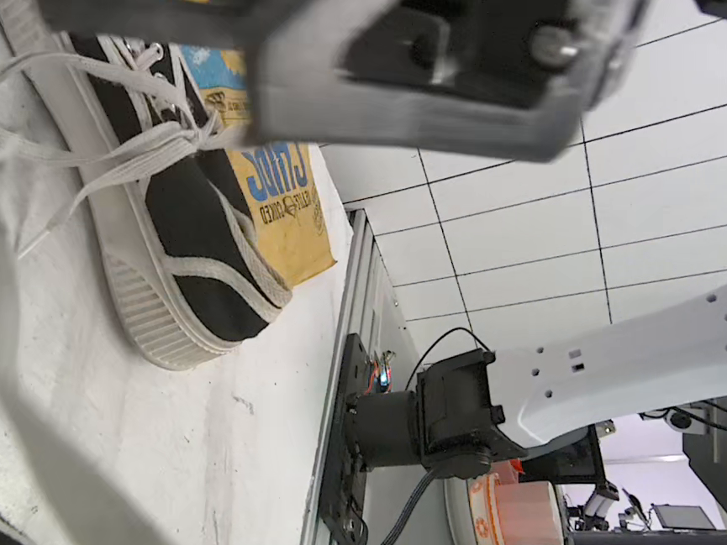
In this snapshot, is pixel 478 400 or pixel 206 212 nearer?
pixel 206 212

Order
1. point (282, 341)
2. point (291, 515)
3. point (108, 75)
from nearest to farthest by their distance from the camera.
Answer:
1. point (108, 75)
2. point (291, 515)
3. point (282, 341)

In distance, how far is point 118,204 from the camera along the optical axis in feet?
0.767

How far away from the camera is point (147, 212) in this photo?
0.772ft

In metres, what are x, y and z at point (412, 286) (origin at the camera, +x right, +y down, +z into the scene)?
(0.056, 0.018, 0.783)

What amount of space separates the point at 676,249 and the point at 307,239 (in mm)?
456

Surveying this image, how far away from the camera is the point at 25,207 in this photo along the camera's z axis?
214mm

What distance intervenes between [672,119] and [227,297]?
0.547m

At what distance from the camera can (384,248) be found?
751 millimetres

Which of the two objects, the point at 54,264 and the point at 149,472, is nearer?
the point at 54,264

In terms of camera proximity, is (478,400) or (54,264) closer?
(54,264)

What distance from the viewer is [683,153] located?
2.170 ft

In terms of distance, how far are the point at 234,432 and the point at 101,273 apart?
0.141 m

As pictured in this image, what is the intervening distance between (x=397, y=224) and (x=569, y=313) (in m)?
0.238

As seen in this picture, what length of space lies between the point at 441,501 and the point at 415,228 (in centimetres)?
35.3

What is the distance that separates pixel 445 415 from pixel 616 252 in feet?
1.148

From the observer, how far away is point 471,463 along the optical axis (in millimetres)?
486

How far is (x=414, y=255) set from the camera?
0.756 meters

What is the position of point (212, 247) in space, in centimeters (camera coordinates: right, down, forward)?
(-6.6, -1.0, 23.9)

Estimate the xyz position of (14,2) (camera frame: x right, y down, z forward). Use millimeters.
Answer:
(-141, -104, 207)

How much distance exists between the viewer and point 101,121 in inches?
8.75

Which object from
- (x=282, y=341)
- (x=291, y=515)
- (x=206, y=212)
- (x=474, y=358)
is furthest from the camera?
(x=474, y=358)

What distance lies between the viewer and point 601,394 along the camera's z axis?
17.39 inches
